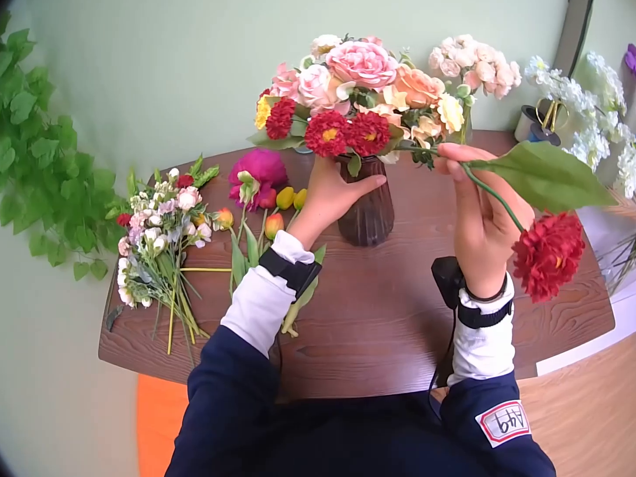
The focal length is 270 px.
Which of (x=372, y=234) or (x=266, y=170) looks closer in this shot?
(x=372, y=234)

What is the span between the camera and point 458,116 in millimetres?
222

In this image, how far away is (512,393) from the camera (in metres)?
0.230

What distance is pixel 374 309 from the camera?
0.424 meters

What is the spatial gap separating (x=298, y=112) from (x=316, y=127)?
5.2 cm

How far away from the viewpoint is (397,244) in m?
0.479

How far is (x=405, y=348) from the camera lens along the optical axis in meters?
0.380

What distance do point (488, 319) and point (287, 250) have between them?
236mm

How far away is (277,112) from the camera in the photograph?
232mm

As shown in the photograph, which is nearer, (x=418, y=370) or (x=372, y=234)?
(x=418, y=370)

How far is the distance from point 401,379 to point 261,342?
0.216m

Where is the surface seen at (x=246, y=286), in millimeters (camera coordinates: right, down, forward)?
(-86, 56, 310)

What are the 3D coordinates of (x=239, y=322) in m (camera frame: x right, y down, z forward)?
(-0.092, 0.095, 0.291)

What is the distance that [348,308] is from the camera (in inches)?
17.04

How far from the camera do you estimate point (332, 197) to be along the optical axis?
0.330 metres

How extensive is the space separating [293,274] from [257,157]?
1.080 ft

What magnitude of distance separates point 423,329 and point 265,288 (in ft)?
0.852

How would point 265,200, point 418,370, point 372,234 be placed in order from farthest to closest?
point 265,200 > point 372,234 > point 418,370

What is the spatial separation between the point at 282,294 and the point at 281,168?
330 millimetres

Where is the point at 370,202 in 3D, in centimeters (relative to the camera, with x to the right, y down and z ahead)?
(7.8, -5.5, 39.9)

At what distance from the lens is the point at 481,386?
0.246m

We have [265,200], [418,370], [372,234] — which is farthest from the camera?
[265,200]

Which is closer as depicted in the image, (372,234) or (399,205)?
(372,234)
